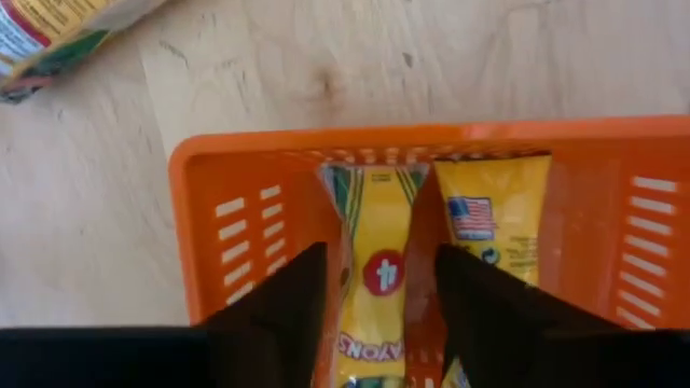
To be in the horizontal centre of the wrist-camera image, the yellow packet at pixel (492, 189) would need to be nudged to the left.
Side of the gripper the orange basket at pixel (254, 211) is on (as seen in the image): left
